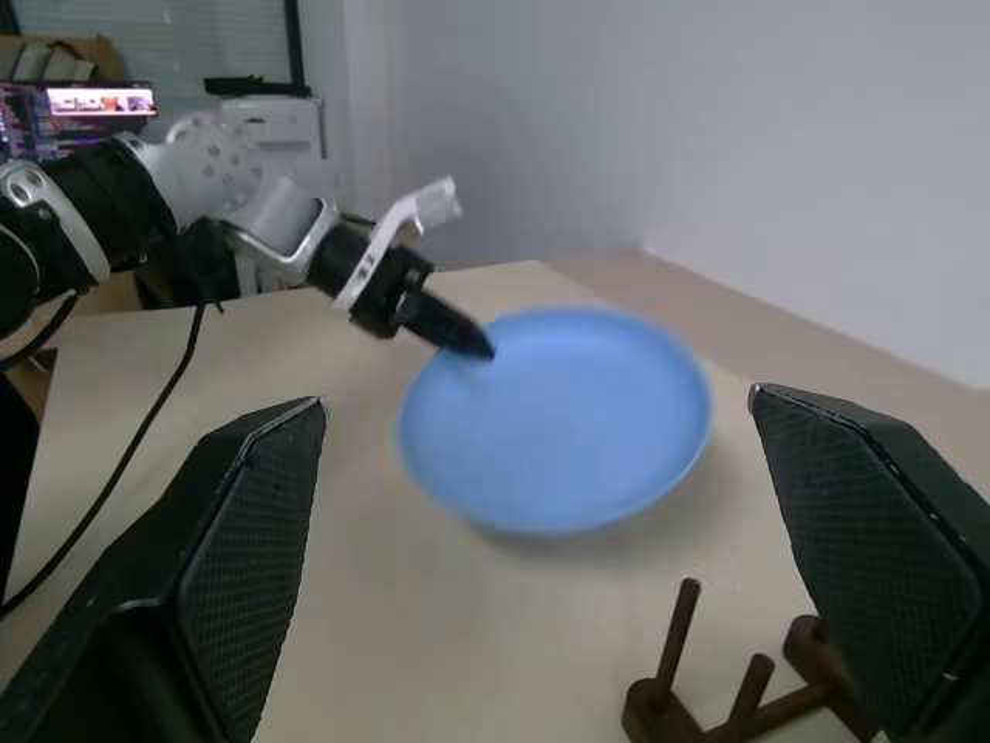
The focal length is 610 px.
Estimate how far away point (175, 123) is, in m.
0.335
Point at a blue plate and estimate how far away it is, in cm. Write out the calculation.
Pixel: (613, 395)
Edge pixels: (398, 421), (709, 421)
Apparent size = 709 - 398 = 311 px
Actual size ≈ 19.7 cm
Distance from the camera = focal length · actual size / apparent size = 610 · 19.7 / 311 = 38.6 cm
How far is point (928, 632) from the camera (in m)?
0.063
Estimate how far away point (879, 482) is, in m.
0.070
